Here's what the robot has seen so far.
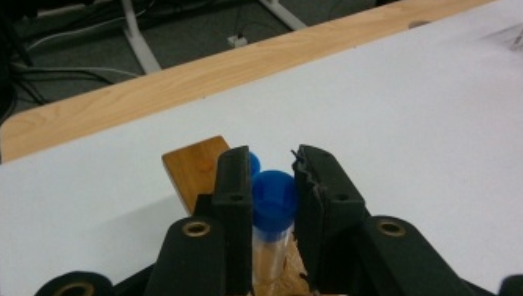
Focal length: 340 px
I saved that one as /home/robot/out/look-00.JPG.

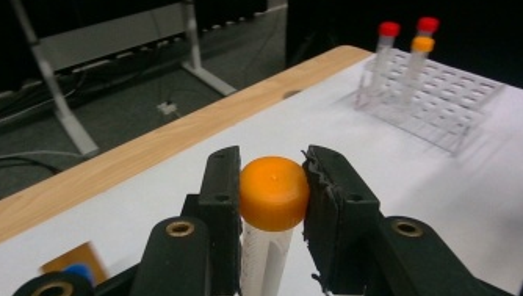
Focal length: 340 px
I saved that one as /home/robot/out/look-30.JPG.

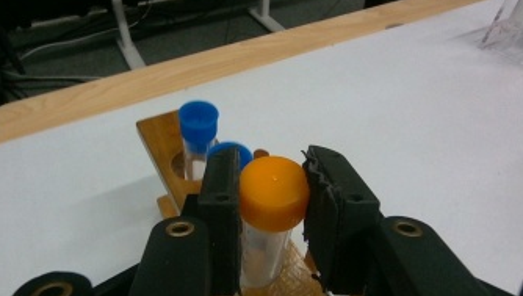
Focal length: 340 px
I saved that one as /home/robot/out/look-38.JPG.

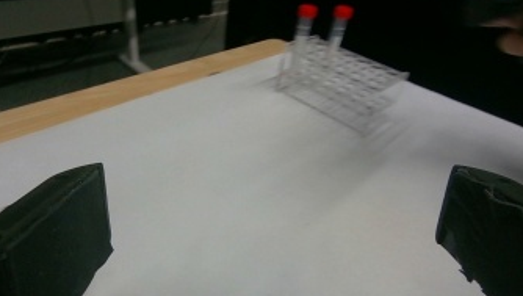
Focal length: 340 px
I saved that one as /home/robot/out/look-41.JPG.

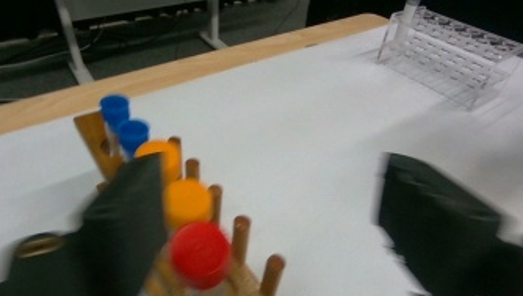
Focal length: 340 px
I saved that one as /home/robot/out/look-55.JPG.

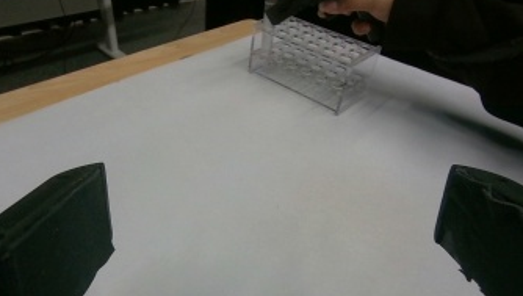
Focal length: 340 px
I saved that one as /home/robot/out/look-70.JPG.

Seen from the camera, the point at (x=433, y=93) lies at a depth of 53 cm.
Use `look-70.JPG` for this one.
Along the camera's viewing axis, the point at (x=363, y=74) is 46 cm out.
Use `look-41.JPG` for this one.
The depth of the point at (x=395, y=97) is 48 cm.
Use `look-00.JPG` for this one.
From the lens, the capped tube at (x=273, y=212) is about 9 cm away.
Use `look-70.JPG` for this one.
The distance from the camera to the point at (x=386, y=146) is 41 cm.
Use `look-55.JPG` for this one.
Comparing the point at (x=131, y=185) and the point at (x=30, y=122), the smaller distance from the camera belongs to the point at (x=131, y=185).
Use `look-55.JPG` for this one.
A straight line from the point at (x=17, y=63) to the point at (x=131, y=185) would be 201 cm long.
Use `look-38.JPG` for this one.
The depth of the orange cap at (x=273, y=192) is 9 cm.
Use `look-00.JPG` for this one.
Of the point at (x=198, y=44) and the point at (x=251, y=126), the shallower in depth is the point at (x=251, y=126).
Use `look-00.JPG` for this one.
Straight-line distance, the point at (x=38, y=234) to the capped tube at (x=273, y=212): 22 cm.
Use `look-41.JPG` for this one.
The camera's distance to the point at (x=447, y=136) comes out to 49 cm.
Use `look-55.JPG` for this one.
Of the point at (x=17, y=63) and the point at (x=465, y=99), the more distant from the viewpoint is the point at (x=17, y=63).
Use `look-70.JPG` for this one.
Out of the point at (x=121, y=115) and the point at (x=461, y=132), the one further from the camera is the point at (x=461, y=132).
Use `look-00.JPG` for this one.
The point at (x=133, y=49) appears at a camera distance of 153 cm.
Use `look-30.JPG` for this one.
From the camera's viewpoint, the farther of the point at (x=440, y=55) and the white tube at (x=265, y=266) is the point at (x=440, y=55).
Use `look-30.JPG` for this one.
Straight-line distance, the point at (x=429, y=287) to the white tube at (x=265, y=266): 7 cm.
